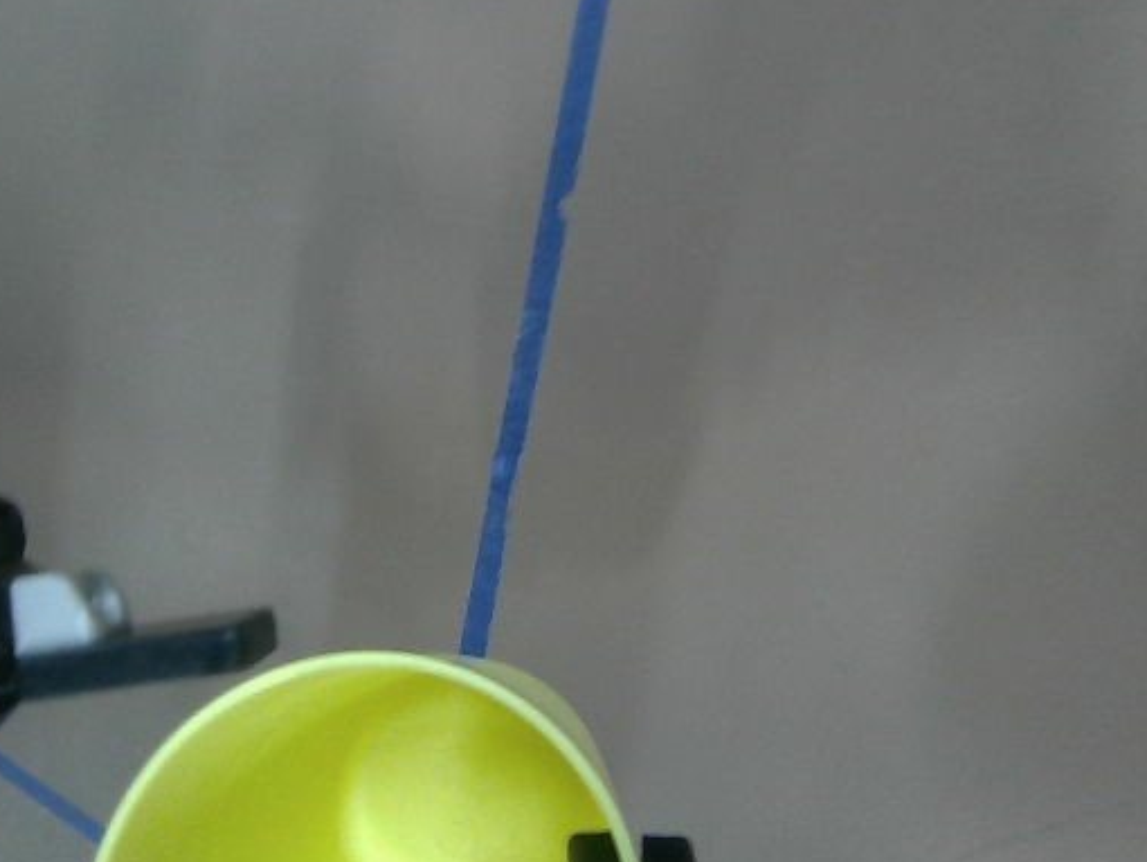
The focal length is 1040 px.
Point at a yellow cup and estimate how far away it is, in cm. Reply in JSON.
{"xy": [365, 761], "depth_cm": 19.9}
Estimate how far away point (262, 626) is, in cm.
21.5
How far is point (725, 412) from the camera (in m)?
0.28
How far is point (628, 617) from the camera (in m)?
0.30
